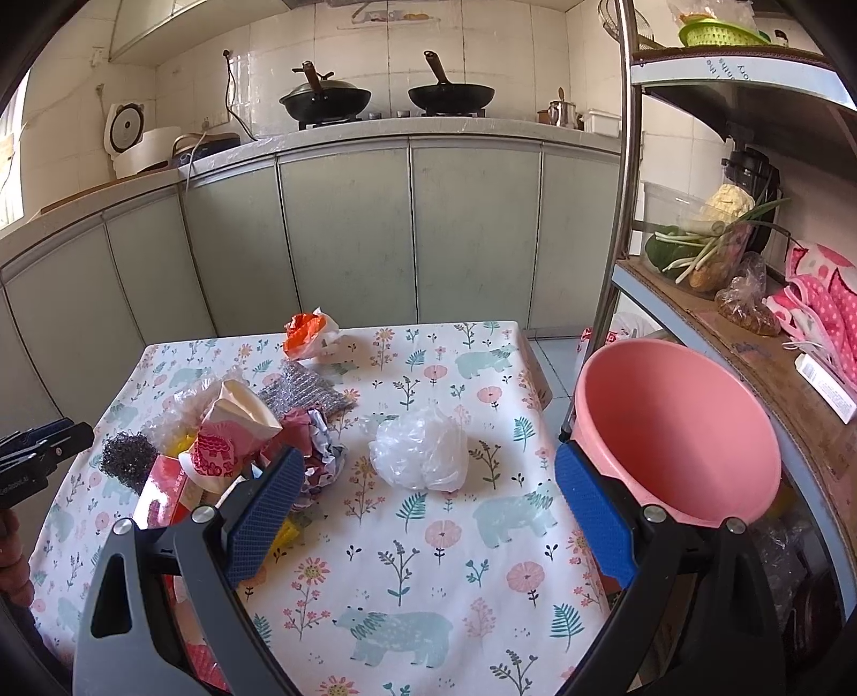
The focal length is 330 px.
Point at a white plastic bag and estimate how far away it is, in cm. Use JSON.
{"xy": [421, 453], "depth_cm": 20.0}
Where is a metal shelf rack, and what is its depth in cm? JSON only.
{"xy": [698, 312], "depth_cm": 34.8}
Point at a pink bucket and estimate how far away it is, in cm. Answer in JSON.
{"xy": [680, 429], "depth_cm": 29.9}
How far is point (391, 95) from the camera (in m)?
1.10
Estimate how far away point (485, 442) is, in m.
0.25
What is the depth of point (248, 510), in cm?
6.9
